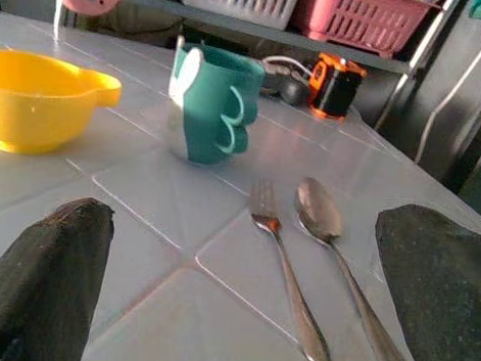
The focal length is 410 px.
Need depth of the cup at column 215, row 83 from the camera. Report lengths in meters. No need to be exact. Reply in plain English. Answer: The cup at column 215, row 83 is at a depth of 0.33 m.
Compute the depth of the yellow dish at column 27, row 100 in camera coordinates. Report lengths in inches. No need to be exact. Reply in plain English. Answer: The estimated depth of the yellow dish at column 27, row 100 from the camera is 11 in.
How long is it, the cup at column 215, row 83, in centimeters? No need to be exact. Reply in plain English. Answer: The longest measurement of the cup at column 215, row 83 is around 11 cm.
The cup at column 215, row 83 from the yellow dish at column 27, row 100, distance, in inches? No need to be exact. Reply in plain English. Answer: The distance of the cup at column 215, row 83 from the yellow dish at column 27, row 100 is about 6 in.
